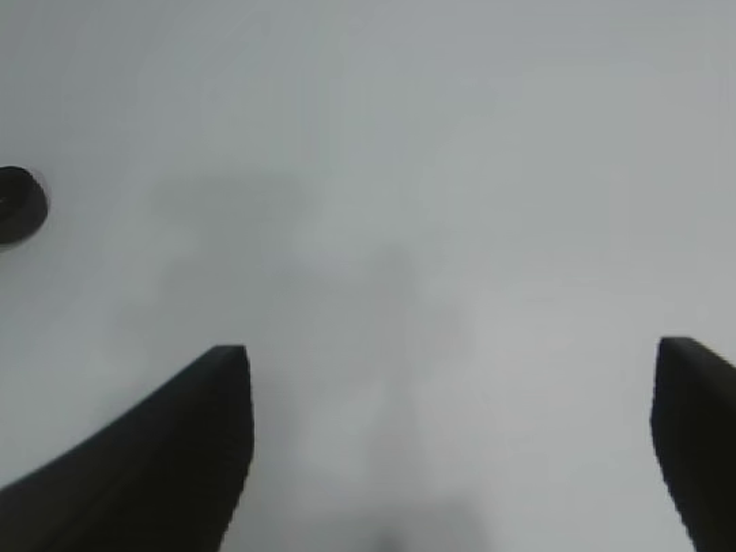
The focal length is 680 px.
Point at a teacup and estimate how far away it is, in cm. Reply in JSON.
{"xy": [15, 203], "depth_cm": 42.9}
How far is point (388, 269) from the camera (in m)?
0.410
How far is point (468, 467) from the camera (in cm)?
34.6
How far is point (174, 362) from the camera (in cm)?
38.5
